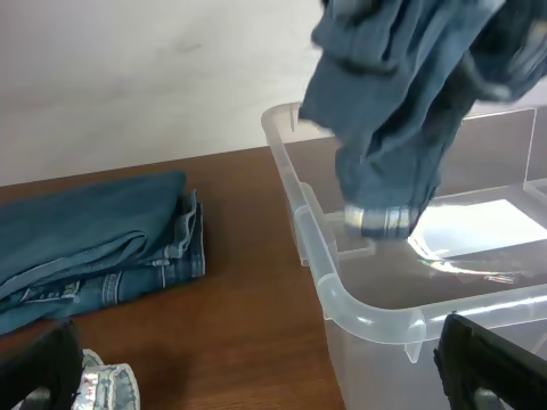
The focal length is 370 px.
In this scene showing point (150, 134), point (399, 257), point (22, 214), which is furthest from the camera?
point (150, 134)

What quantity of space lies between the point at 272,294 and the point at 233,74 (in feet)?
1.228

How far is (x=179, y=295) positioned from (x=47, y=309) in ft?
0.378

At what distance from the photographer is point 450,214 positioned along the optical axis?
0.409 meters

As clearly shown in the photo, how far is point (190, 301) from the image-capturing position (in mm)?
341

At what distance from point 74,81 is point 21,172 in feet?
0.623

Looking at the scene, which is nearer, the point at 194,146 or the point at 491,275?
the point at 491,275

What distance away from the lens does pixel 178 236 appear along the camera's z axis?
35.7cm

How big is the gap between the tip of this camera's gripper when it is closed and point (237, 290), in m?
0.258

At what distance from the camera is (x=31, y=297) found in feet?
1.038

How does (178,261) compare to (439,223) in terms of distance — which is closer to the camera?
(178,261)

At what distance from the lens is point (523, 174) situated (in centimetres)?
43.8

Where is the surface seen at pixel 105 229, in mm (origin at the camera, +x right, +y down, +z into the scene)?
(-166, 24, 361)

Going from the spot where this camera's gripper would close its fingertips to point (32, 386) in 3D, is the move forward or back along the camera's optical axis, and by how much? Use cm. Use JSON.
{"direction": "back", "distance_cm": 2.1}

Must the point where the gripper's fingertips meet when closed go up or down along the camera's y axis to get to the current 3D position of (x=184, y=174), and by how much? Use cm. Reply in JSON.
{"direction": "up", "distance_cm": 7.2}

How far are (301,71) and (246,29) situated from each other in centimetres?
10.4

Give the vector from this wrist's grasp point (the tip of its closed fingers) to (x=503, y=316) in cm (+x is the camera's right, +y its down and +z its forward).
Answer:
(9.1, 0.9, 4.7)

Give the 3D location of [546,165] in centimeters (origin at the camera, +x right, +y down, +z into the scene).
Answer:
(31.8, -4.6, 43.6)

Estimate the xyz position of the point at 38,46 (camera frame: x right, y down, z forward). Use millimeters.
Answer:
(-341, -231, 523)

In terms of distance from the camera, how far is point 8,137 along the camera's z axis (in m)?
0.578

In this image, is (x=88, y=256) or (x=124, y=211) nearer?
(x=88, y=256)

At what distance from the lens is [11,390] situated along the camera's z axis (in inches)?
2.68

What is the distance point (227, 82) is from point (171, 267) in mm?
346

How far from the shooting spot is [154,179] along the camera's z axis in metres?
0.465

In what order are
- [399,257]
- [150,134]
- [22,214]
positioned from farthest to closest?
[150,134] → [22,214] → [399,257]

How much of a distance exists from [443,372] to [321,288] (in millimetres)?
72

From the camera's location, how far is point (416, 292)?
0.323m
